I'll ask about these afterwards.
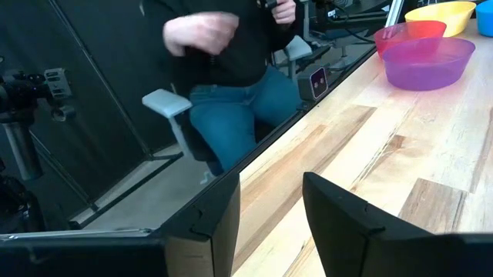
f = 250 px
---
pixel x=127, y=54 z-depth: 1.60 m
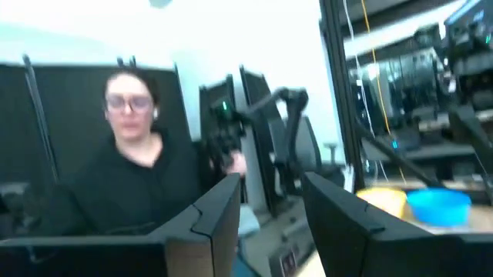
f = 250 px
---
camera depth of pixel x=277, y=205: 3.13 m
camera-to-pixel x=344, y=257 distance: 0.07 m
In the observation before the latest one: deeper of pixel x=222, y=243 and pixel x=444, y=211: pixel x=444, y=211
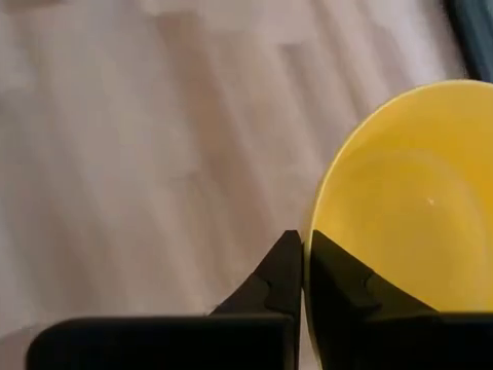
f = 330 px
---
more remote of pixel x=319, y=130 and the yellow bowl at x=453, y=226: pixel x=319, y=130
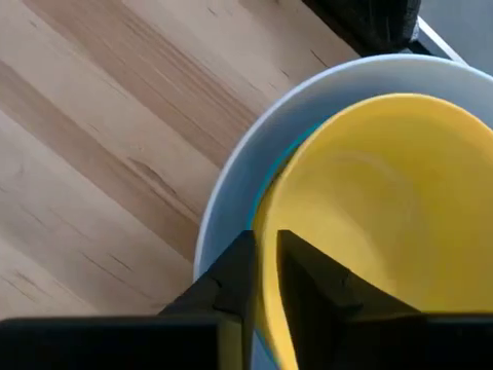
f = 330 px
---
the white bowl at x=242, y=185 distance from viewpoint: 0.12 m
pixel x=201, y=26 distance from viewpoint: 0.17 m
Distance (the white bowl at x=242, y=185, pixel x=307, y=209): 0.04 m
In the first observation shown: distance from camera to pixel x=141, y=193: 1.71 m
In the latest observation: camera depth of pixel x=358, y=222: 0.16 m
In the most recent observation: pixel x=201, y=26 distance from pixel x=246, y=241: 0.13 m
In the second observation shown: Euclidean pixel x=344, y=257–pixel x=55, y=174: 2.06 m
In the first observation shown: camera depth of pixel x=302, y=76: 0.41 m
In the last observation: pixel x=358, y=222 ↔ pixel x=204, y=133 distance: 0.09 m
